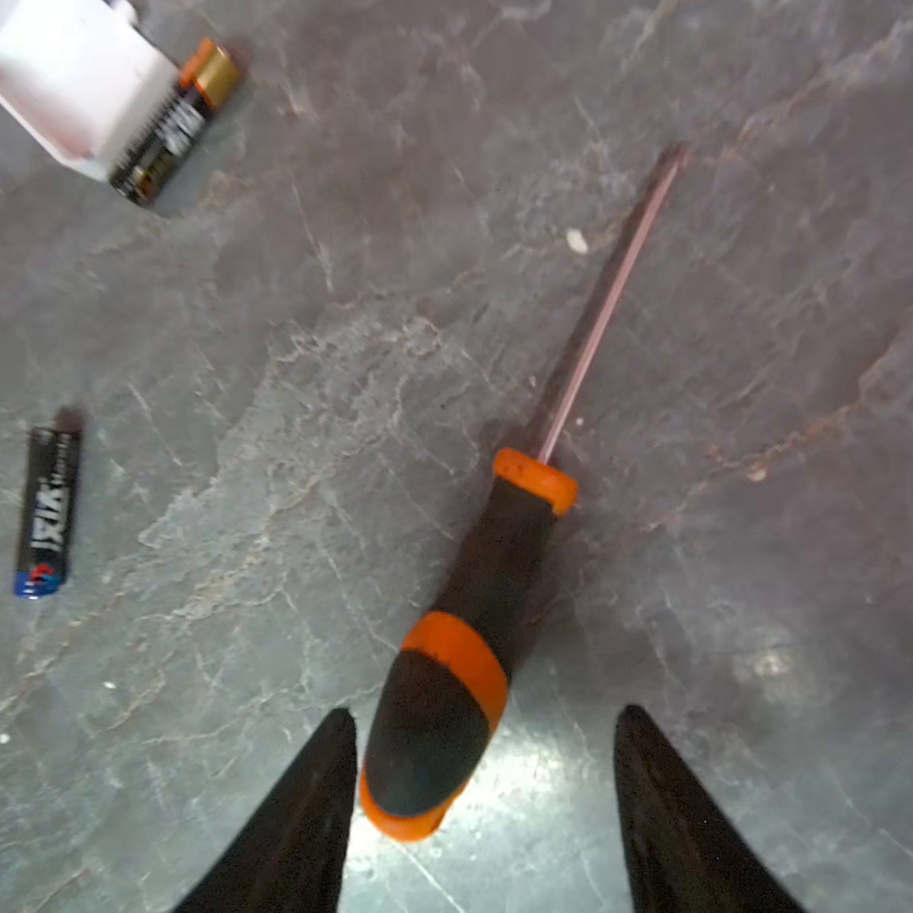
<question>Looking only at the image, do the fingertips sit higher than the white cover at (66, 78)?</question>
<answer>No.</answer>
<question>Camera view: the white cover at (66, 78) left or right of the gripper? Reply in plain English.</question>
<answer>In the photo, the white cover at (66, 78) is found to the left of the gripper.</answer>
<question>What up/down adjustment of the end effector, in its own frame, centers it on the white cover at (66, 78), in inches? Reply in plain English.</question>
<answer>The gripper's vertical error to the white cover at (66, 78), expressed in its own frame, is 4.2 inches up.</answer>
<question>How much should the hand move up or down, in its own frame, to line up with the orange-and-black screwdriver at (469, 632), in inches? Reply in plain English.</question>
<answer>Looking through the wrist camera, the vertical separation between the gripper's forward line and the orange-and-black screwdriver at (469, 632) is 0.2 inches up.</answer>
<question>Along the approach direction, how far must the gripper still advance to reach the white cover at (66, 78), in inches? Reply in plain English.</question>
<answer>Along the tool axis, the white cover at (66, 78) sits beyond the tool tip by 4.2 inches.</answer>
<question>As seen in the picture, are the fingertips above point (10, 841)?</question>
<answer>Yes.</answer>
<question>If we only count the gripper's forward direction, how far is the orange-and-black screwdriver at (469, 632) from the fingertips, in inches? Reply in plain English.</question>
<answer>The along-axis distance from the fingertips to the orange-and-black screwdriver at (469, 632) works out to 0.7 inches.</answer>
